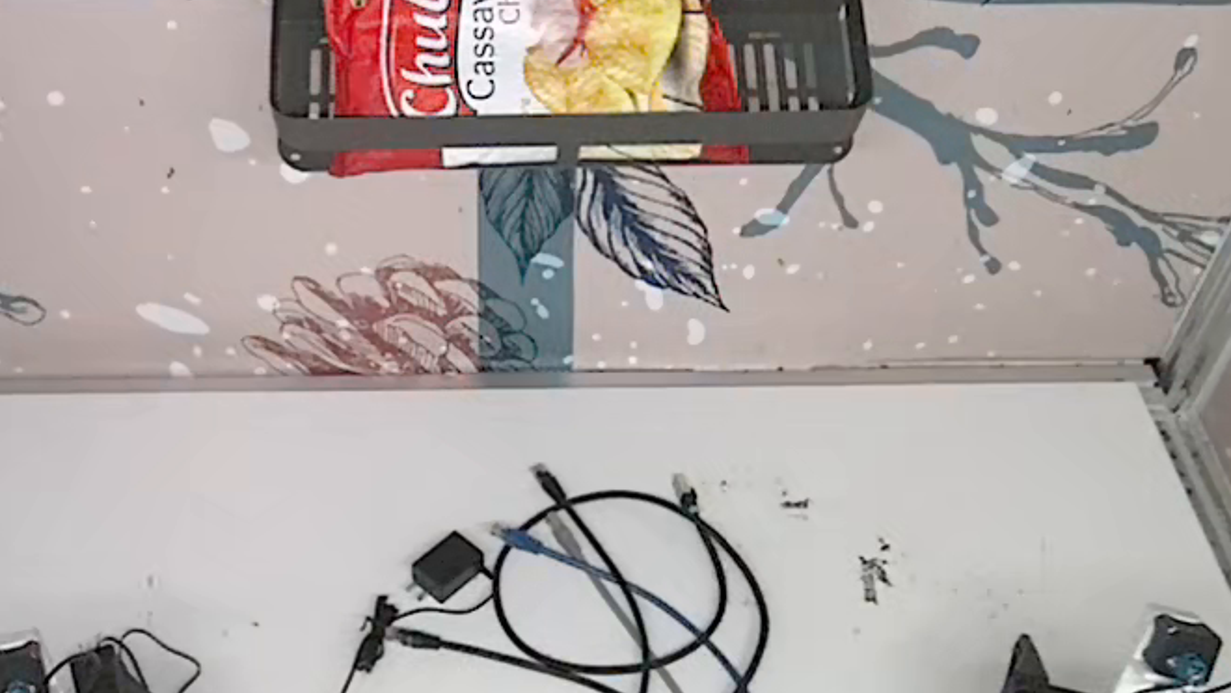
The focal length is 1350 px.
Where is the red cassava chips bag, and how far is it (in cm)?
(436, 6), 90.8 cm
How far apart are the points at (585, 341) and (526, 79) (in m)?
0.400
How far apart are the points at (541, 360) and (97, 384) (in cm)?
43.6
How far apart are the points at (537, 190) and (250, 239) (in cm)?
25.6
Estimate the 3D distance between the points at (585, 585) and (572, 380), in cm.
27.2
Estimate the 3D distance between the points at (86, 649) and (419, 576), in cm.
26.5
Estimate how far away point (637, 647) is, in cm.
104.8
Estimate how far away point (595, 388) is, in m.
1.302
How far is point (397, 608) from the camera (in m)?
1.077
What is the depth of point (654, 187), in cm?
116.2
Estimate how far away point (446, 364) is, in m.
1.284
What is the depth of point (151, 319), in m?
1.254
